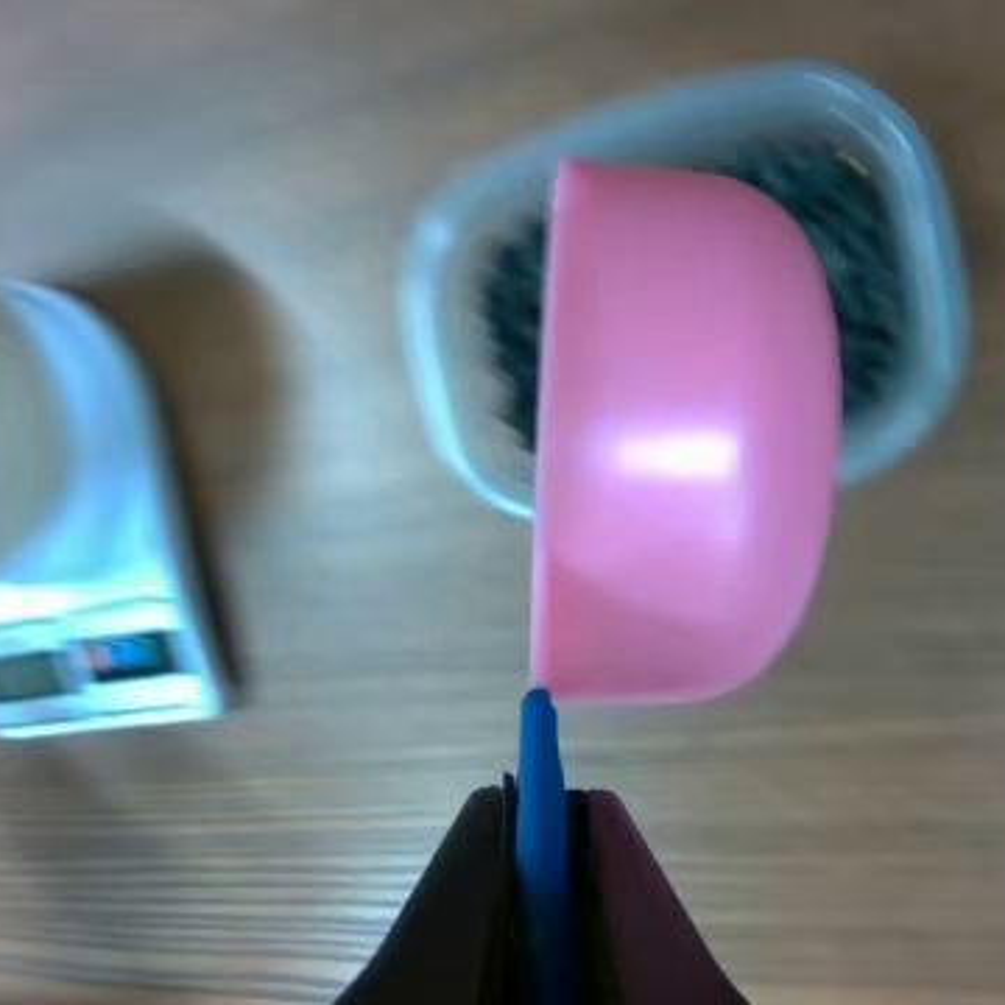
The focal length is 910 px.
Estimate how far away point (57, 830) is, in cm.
49.3
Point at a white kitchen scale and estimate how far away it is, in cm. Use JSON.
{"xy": [76, 637], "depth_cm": 43.7}
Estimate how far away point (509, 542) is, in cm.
37.6
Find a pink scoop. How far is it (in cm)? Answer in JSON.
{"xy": [685, 475], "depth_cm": 10.5}
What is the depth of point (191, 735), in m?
0.449
